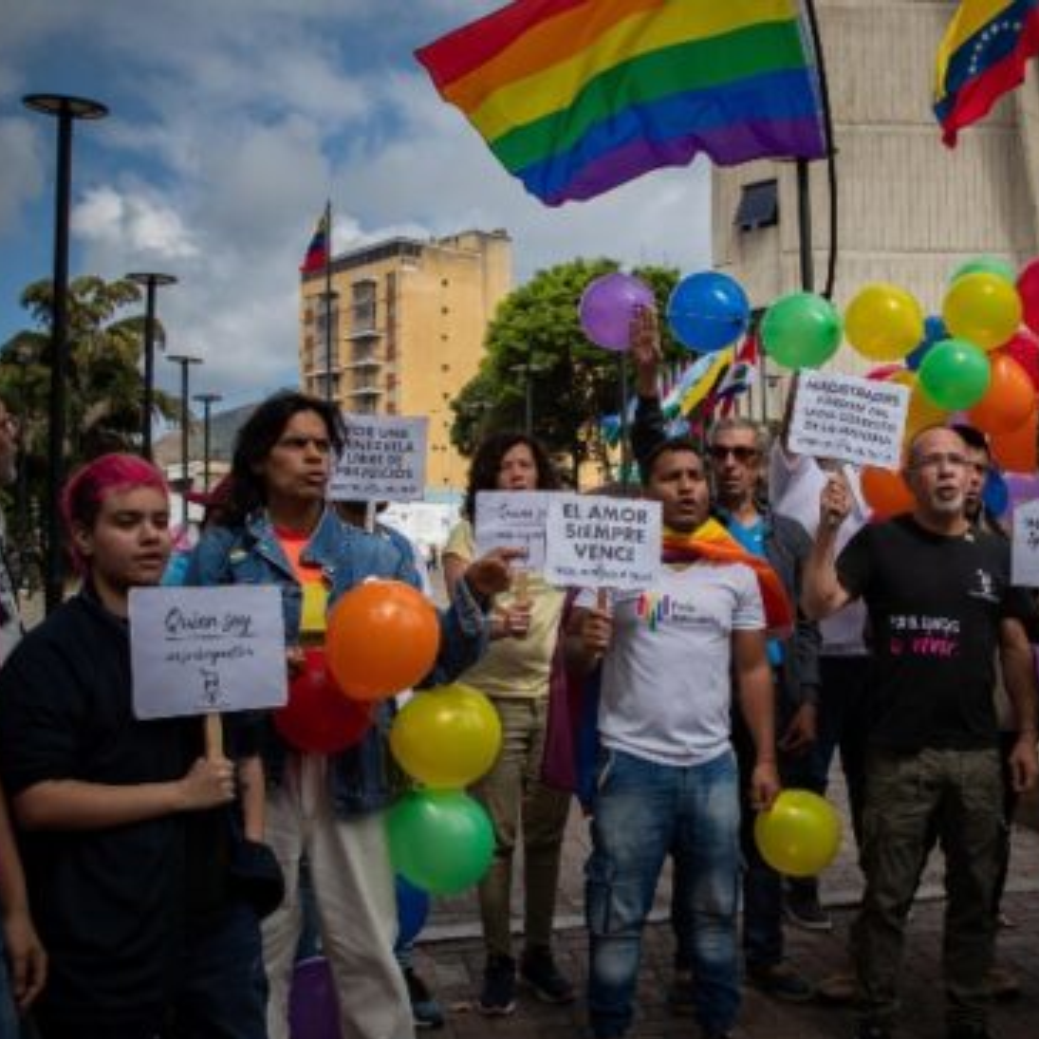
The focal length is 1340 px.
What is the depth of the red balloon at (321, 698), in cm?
363.9
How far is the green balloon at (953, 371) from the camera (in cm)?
531.2
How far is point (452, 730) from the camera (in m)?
3.775
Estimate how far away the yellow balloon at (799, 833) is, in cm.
442.6
